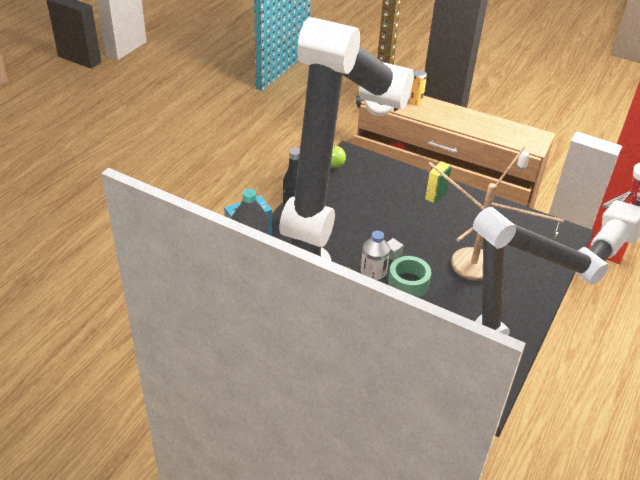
**Along the viewing direction, how far away is the bottle @ (375, 257)? Use feet. Leave out the unit.**
6.3

**How far back from the lens is the sponge @ (438, 183)? Use feet. Leave out the unit.**
6.4

**In this picture, how far from the camera is the spot at (549, 116)? Use feet. Leave out the unit.**
13.7

**between the spot at (91, 479) and the spot at (622, 255) which is further from camera**
spot at (622, 255)

**Distance from camera: which is greater, the spot at (514, 237) or the spot at (455, 269)?**
spot at (455, 269)

**Give the depth of the spot at (171, 258) relative to the camera. Use feet. Leave out the unit.**
4.9

**How far from the camera would you say the spot at (325, 85) is? Use feet. Leave out the unit.**
5.5

